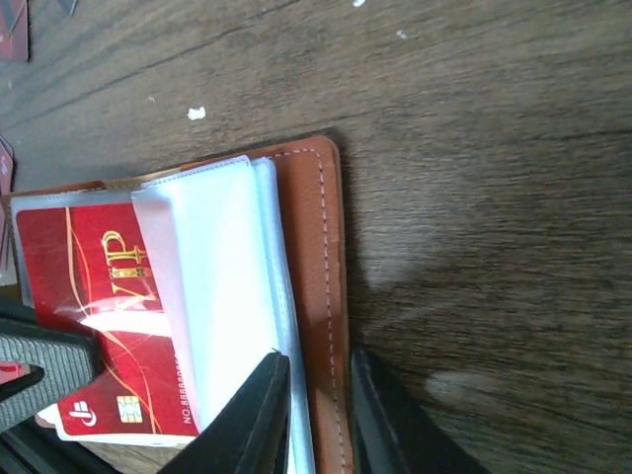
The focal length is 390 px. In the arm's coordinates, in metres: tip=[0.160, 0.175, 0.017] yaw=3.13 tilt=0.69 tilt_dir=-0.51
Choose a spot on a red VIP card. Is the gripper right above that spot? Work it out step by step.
Red VIP card: pixel (89, 269)
Where the gripper would land: (329, 370)
Offset right in the picture ≈ -0.081 m
Offset up in the picture ≈ 0.019 m
Picture right, in the arm's axes = (cos(yaw), sin(yaw)) = (cos(3.13), sin(3.13)) = (-1.000, 0.012)
Picture up, in the arm's axes = (-sin(yaw), cos(yaw)) = (-0.012, -1.000)
Move = offset right · picture right + offset up · picture up = -0.081 · (-1.000, 0.012) + 0.019 · (-0.012, -1.000) = (0.081, -0.020) m
Target = tip + move = (0.160, 0.175) + (0.081, -0.020) = (0.241, 0.155) m
Length of the move = √(0.081² + (-0.020)²) = 0.083 m
Lined up (within 0.02 m)? 0.083 ≥ 0.02, so no
